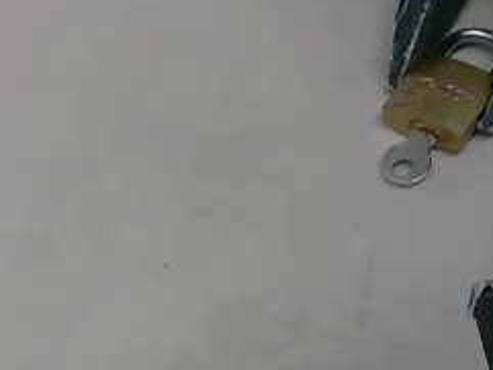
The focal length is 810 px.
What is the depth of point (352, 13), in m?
0.249
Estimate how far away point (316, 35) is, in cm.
24.8
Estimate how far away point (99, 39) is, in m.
0.267
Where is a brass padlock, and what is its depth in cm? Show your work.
Location: (438, 103)
Edges: (399, 86), (476, 124)
Size in pixels = sqrt((476 - 399)**2 + (124 - 86)**2) = 86 px
True size ~ 2.3 cm
Depth = focal length * true size / size in pixels = 810 * 2.3 / 86 = 21.7 cm
